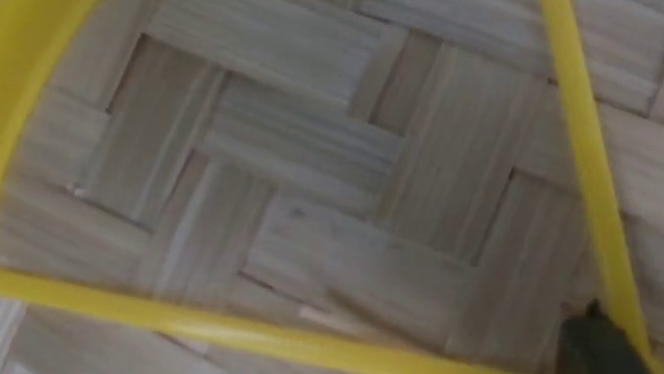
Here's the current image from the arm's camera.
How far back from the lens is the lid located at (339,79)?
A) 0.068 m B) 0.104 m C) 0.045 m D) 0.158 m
D
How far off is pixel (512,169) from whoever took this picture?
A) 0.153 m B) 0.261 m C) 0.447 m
A
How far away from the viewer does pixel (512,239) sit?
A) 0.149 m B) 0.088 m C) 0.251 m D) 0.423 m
A
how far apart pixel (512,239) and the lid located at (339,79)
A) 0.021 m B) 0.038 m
B
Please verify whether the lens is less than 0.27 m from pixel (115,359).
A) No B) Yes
B
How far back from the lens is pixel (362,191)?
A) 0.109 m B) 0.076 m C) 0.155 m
C
